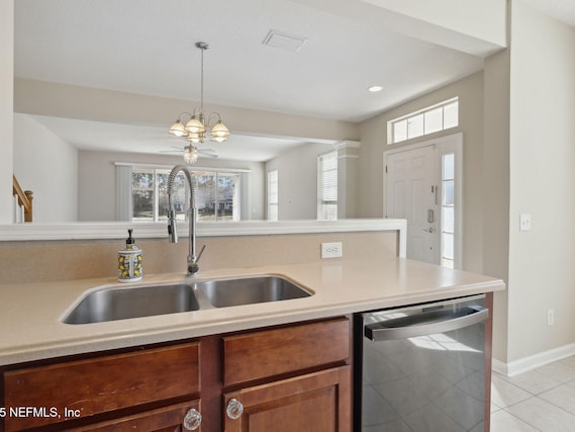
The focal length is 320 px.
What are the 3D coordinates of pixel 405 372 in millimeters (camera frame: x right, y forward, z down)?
(409, 1098, 540)

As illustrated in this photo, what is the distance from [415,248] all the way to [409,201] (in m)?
0.59

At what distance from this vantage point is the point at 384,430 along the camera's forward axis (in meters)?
1.07

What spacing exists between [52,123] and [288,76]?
4.07 m

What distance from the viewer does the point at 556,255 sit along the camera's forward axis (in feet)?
8.16

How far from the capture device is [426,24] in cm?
193

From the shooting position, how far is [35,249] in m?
1.26

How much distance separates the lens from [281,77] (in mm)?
3372

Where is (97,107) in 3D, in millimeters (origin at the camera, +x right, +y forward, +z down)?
(-2162, 3679, -1233)

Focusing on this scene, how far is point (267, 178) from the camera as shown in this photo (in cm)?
899

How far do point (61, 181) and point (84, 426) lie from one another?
652 cm

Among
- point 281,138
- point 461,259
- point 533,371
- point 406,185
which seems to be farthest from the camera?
point 281,138

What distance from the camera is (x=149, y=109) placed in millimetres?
3924

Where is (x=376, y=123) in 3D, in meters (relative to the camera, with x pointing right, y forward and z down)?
(1.31, 4.67, -1.35)

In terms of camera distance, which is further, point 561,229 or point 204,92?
point 204,92

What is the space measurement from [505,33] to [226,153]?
625 centimetres

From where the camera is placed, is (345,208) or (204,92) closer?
(204,92)

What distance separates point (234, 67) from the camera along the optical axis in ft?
10.4

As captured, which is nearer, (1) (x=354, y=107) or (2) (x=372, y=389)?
(2) (x=372, y=389)

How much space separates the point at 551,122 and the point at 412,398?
246 centimetres

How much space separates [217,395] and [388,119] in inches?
169

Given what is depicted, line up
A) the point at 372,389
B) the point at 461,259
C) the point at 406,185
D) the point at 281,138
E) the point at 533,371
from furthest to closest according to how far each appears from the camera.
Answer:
the point at 281,138 → the point at 406,185 → the point at 461,259 → the point at 533,371 → the point at 372,389

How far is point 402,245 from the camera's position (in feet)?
6.34
